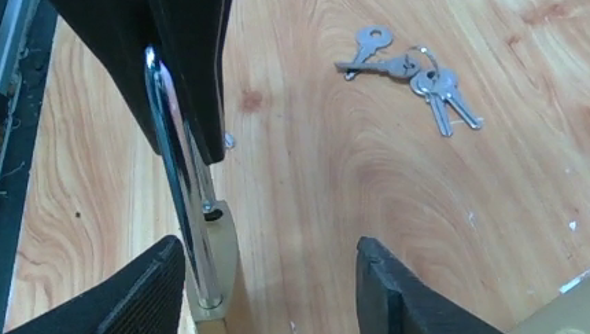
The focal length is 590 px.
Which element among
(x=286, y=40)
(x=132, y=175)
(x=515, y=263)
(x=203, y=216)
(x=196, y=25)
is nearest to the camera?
(x=196, y=25)

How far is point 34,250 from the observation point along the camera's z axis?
26.1 centimetres

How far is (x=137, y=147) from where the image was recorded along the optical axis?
0.29 meters

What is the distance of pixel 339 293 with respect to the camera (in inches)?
9.09

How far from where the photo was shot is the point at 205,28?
4.85 inches

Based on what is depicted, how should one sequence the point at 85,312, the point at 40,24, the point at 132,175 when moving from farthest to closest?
the point at 40,24
the point at 132,175
the point at 85,312

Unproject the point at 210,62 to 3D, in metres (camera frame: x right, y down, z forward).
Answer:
(-0.019, -0.023, 0.132)

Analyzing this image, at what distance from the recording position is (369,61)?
0.31 meters

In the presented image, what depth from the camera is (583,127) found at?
10.56 inches

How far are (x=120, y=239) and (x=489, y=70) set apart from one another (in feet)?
0.65

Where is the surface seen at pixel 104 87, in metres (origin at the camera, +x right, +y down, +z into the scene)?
(-0.105, -0.044, 0.327)

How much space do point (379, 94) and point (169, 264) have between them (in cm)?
19.3

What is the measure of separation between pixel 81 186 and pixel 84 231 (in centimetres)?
2.7

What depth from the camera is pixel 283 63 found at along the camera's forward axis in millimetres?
321

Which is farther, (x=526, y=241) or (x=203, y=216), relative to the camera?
(x=526, y=241)

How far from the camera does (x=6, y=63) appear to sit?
0.35 metres

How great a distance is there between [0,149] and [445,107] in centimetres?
23.6

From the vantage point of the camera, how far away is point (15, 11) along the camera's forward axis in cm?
38.4

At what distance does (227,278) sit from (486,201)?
0.424 feet

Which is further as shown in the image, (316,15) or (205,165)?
(316,15)

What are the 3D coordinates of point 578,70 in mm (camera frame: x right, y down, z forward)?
(140, -47, 291)

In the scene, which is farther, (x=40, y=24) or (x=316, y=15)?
(x=40, y=24)

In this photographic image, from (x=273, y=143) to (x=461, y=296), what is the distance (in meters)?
0.11
